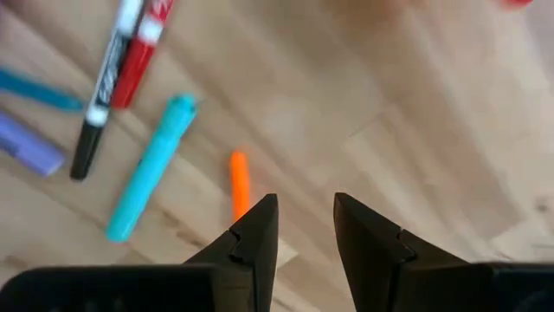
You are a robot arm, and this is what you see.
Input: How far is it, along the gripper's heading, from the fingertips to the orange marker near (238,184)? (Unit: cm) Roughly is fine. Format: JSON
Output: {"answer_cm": 9}
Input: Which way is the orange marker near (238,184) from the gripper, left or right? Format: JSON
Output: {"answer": "left"}
